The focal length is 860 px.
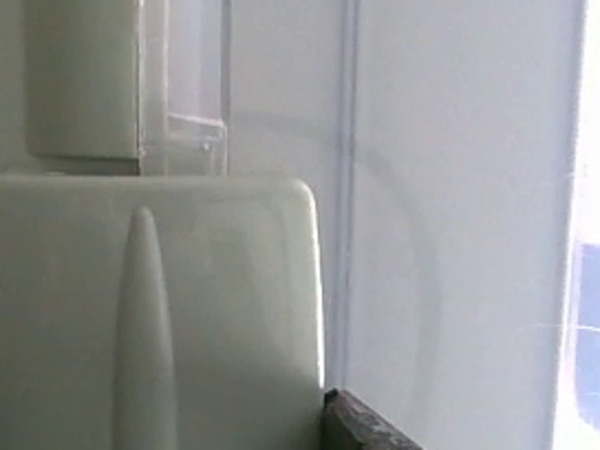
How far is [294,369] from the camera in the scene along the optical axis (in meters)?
0.140

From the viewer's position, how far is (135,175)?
0.457ft

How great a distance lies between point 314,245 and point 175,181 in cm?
2.4

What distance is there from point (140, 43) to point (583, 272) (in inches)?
4.06

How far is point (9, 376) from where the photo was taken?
0.434ft

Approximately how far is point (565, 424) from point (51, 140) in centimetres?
12.2

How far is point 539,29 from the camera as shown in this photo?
0.177m

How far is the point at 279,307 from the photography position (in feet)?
0.456

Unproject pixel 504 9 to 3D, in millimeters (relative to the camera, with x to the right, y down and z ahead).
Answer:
(38, -40, 175)

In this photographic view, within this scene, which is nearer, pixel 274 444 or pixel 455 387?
pixel 274 444

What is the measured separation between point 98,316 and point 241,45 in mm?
58

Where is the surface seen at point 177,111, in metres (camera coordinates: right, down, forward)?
(-0.020, -0.019, 0.142)

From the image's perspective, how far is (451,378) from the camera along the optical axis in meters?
0.183

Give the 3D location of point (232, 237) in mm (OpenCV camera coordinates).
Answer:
(-11, 2, 137)

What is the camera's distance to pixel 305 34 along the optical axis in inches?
6.54

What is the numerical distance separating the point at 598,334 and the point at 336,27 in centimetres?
8.4

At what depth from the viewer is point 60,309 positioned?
0.133 meters

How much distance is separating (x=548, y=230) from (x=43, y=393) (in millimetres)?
106

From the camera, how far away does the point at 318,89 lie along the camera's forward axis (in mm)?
169

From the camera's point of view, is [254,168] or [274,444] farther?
[254,168]
